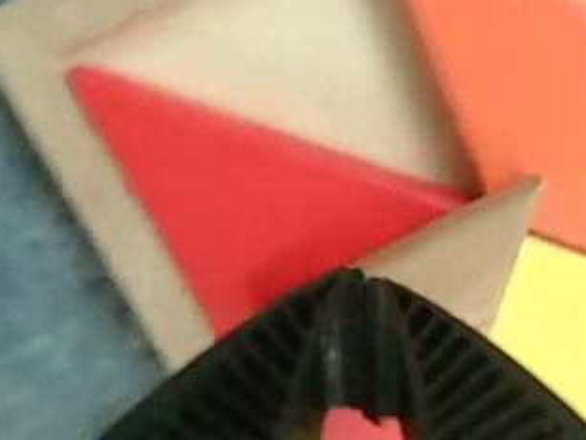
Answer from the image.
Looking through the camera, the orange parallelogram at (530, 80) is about 12.1 cm away.
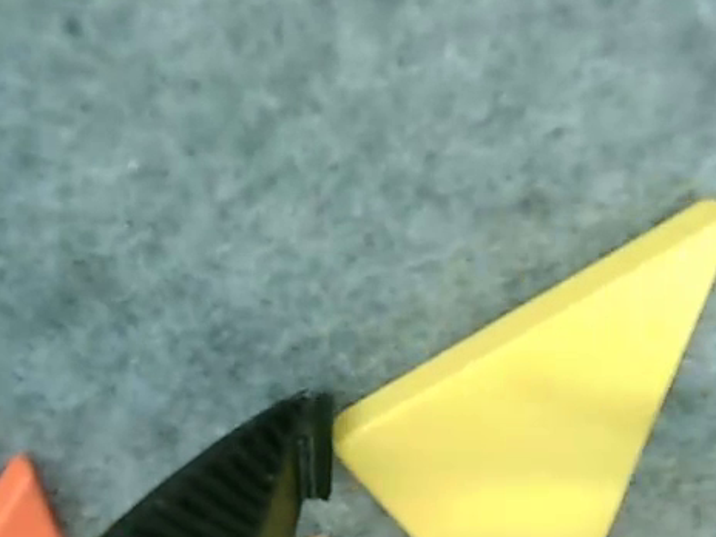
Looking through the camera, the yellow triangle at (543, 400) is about 10.5 cm away.
